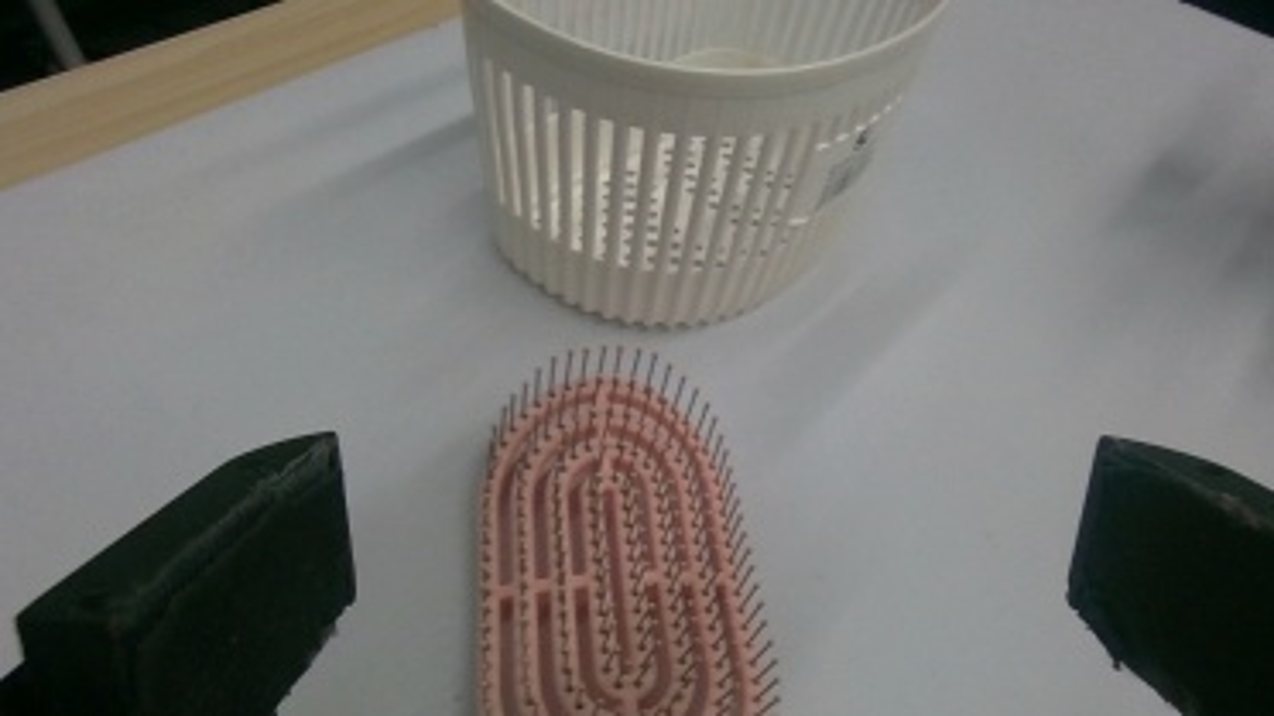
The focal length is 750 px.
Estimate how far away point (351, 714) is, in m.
0.184
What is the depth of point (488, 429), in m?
0.235
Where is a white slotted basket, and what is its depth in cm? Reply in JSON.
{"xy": [683, 114], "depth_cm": 18.6}
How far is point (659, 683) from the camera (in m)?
0.183
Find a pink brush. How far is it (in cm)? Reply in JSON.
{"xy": [625, 680], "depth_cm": 18.1}
